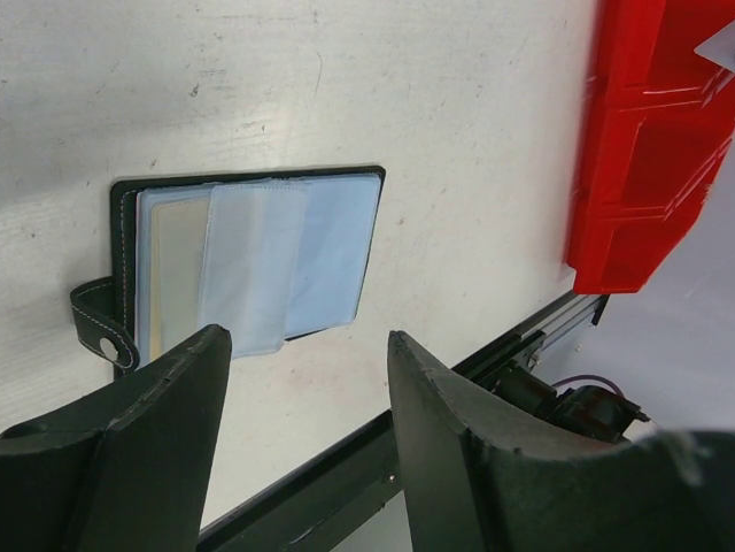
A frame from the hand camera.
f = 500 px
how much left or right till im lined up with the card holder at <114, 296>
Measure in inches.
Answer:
left 3.4
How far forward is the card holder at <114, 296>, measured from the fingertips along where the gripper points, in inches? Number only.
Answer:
1.9
